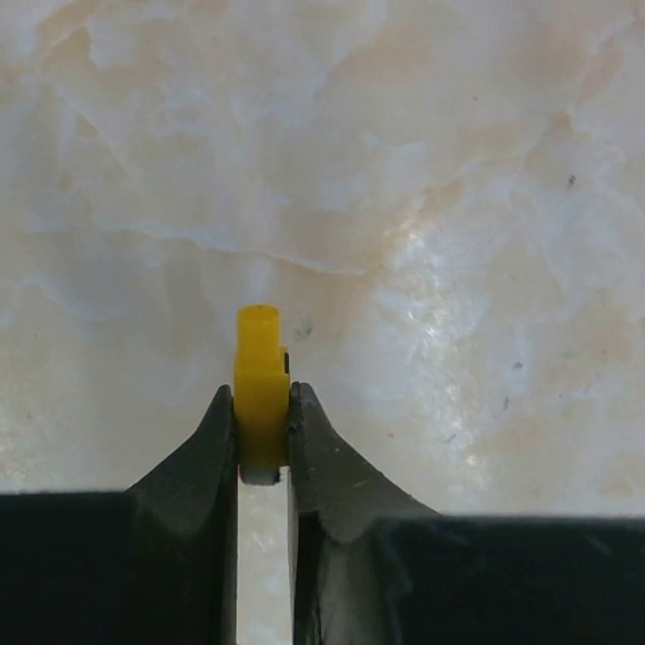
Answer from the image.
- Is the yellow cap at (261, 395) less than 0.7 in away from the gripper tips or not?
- no
